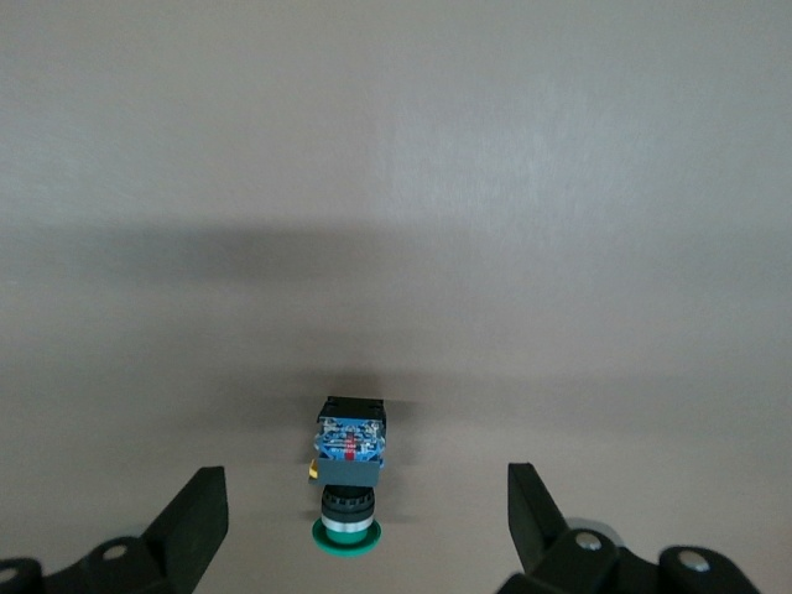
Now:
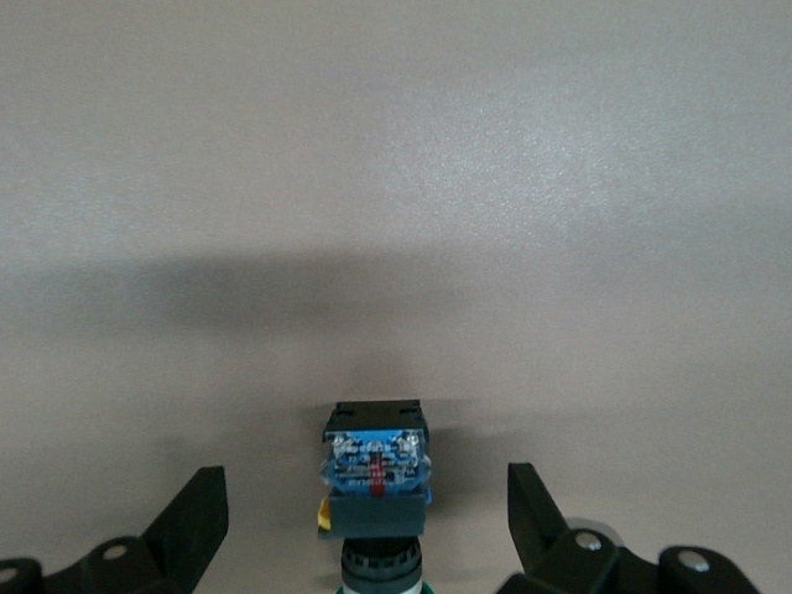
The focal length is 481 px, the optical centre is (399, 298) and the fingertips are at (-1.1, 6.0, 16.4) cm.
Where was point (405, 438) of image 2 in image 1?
[370, 425]
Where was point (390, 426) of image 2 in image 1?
[361, 416]
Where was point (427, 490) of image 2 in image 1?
[382, 459]
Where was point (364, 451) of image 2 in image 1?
[343, 430]
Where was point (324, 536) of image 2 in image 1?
[313, 482]
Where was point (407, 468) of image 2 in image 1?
[370, 444]
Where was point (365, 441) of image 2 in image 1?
[344, 424]
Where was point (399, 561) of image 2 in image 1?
[359, 501]
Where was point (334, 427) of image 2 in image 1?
[325, 414]
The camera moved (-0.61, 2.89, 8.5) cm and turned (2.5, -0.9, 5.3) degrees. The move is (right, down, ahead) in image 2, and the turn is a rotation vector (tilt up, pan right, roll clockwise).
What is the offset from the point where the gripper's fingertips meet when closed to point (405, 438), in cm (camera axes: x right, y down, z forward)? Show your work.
In image 1: (370, 425)
Lens distortion: small
Corrected for the turn = (370, 425) rotated by (-2.5, 0.9, -5.3) degrees = (390, 449)
Parallax in x = 390 - 405 = -15 px
Pixels from centre = 390 - 399 = -9 px
Depth = (focal length × move right - pixels from centre × move ahead) / parallax = (481 × (-0.61) - (-9) × 8.5) / (-15) = (-293.41 - (-76.5)) / (-15) = -216.91 / (-15) = 14.5 cm
Right of the camera = (x - centre x) × depth / focal length = (405 - 399) × 14.5 / 481 = 0.2 cm
Down from the camera = (y - centre y) × depth / focal length = (438 - 298) × 14.5 / 481 = 4.2 cm
From the fingertips = (right, down, depth) - fingertips = (0.2, 4.2, 14.5) - (-1.1, 6.0, 16.4) = (1.3, -1.8, -1.9) cm
Between the fingers? no
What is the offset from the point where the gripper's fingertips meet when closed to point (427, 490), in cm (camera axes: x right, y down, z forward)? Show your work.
In image 1: (382, 459)
Lens distortion: small
Corrected for the turn = (382, 459) rotated by (-2.5, 0.9, -5.3) degrees = (405, 483)
Parallax in x = 405 - 427 = -22 px
Pixels from centre = 405 - 399 = 6 px
Depth = (focal length × move right - pixels from centre × move ahead) / parallax = (481 × (-0.61) - 6 × 8.5) / (-22) = (-293.41 - 51) / (-22) = -344.41 / (-22) = 15.7 cm
Right of the camera = (x - centre x) × depth / focal length = (427 - 399) × 15.7 / 481 = 0.9 cm
Down from the camera = (y - centre y) × depth / focal length = (490 - 298) × 15.7 / 481 = 6.3 cm
From the fingertips = (right, down, depth) - fingertips = (0.9, 6.3, 15.7) - (-1.1, 6.0, 16.4) = (2.0, 0.3, -0.7) cm
Between the fingers? yes
